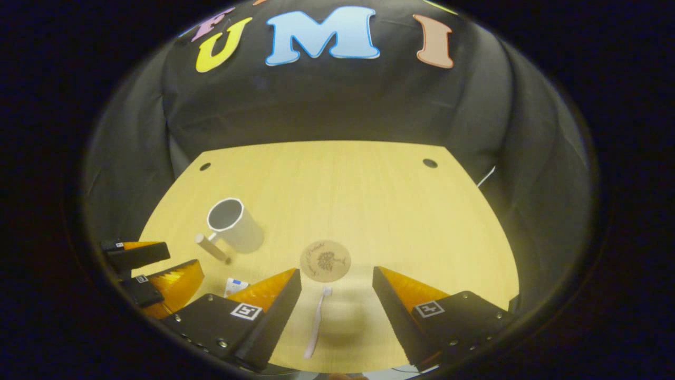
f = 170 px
Where along the depth axis is the surface at (264, 115), counting from the camera? Use metres.

0.528

Where along the depth axis is the surface at (320, 290), counting from the camera? Use metres.

0.259

Depth to the surface at (459, 287), please. Use metres.

0.221

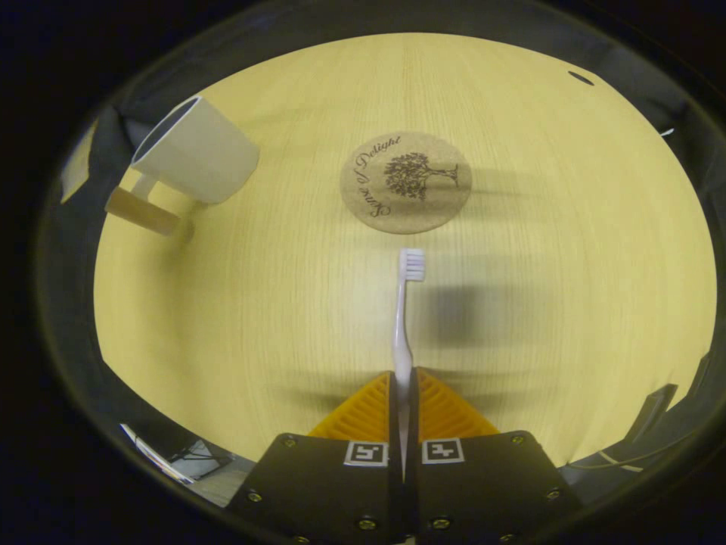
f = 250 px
Where along the depth axis is the surface at (559, 197), counting from the camera? Use metres.

0.148

Where along the depth axis is the surface at (478, 446), counting from the camera? Use metres.

0.058

Depth to the surface at (198, 230), please. Use metres.

0.220

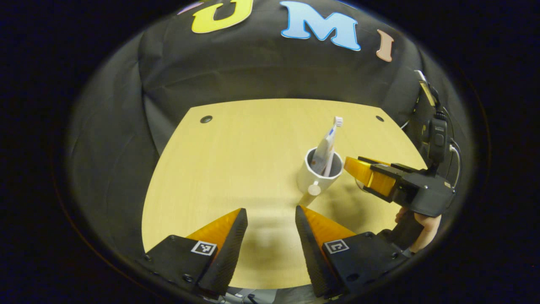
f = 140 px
Where along the depth axis is the surface at (281, 150), counting from the camera? Use metres.

0.392

Where along the depth axis is the surface at (179, 119), counting from the camera? Use metres.

0.648

Depth to the surface at (262, 150), please. Use metres.

0.388

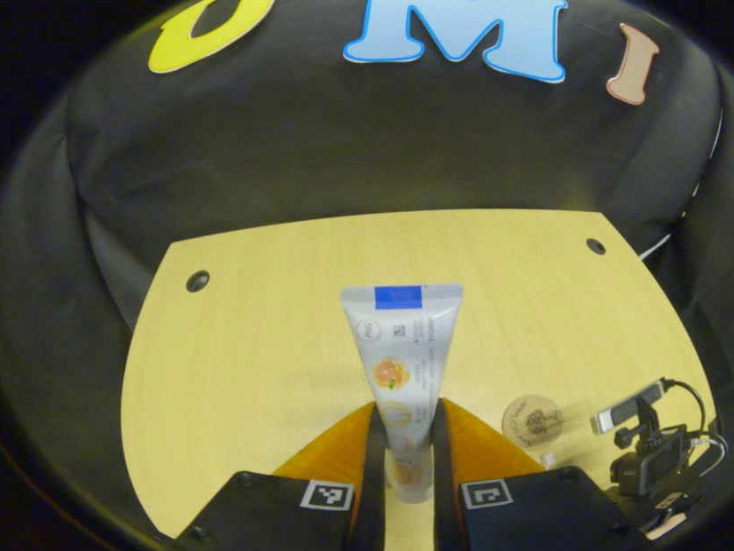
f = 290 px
Where along the depth axis is the surface at (574, 438), counting from the camera? Use metres.

0.254

Where along the depth axis is the surface at (274, 108), counting from the camera? Use metres.

0.389

Depth to the surface at (547, 169), please. Use metres.

0.493

